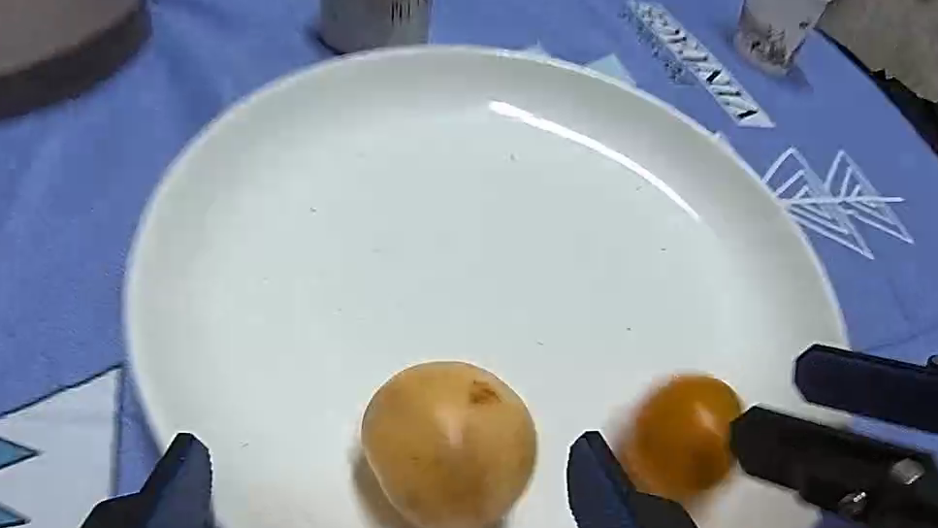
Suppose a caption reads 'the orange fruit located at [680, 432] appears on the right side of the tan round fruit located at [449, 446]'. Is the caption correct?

Yes

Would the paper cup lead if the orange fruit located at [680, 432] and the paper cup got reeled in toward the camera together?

No

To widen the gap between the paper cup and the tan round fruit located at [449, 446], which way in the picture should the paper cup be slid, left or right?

Right

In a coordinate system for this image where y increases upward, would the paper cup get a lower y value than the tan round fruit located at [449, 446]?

No

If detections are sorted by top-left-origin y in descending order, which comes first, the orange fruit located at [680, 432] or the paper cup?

The orange fruit

